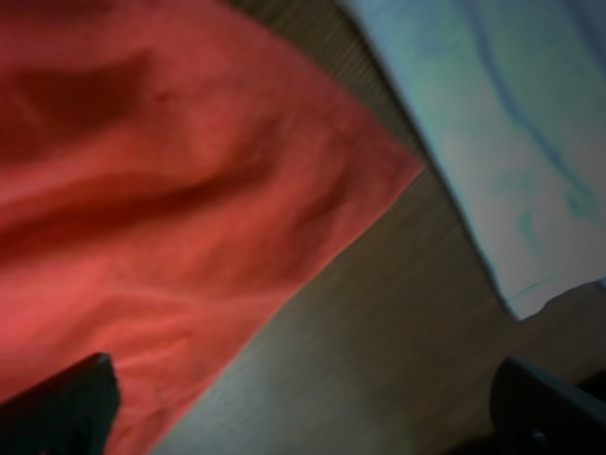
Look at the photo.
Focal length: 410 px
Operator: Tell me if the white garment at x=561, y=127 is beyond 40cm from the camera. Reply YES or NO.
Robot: NO
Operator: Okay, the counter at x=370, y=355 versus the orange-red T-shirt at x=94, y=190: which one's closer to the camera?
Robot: orange-red T-shirt
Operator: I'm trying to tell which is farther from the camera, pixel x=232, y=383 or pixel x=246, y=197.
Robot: pixel x=232, y=383
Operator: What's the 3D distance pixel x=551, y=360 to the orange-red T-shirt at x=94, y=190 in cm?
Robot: 31
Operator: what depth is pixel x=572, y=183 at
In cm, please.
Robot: 20
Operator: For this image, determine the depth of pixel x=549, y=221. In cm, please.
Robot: 21
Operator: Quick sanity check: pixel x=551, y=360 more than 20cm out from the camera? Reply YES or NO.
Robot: YES
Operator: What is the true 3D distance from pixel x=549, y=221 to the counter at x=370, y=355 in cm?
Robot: 13
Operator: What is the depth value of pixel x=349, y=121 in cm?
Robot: 18
